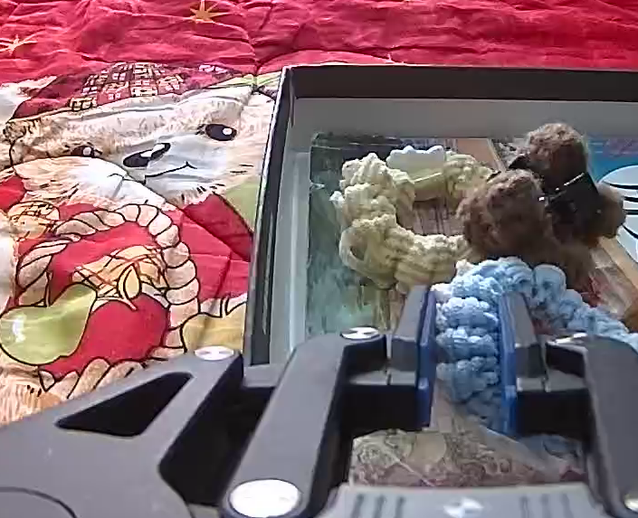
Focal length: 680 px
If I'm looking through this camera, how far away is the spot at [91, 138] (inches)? It's about 11.7 in away.
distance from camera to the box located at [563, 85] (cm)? Maybe 26.6 cm.
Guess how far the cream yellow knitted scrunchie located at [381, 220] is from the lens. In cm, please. I'd estimate 20.6 cm.
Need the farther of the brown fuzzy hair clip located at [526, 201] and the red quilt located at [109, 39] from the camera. Probably the red quilt.
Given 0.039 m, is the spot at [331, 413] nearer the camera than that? No
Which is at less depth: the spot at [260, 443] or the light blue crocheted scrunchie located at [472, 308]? The spot at [260, 443] is in front.
